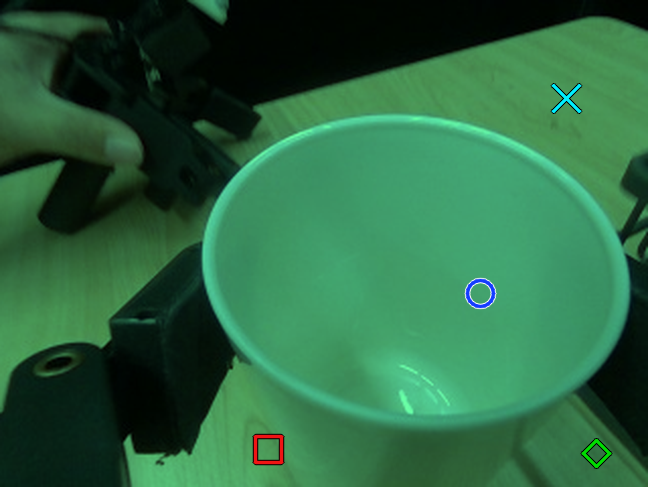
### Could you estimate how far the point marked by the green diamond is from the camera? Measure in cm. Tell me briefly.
Depth: 16.4 cm.

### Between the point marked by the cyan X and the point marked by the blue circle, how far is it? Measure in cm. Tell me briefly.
31.1 cm

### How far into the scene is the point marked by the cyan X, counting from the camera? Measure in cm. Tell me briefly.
34.6 cm or so.

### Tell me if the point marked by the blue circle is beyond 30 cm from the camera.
no

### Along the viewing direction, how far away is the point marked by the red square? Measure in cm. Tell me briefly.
It's about 17.9 cm away.

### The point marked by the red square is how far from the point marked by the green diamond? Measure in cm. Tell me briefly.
My estimate is 12.9 cm.

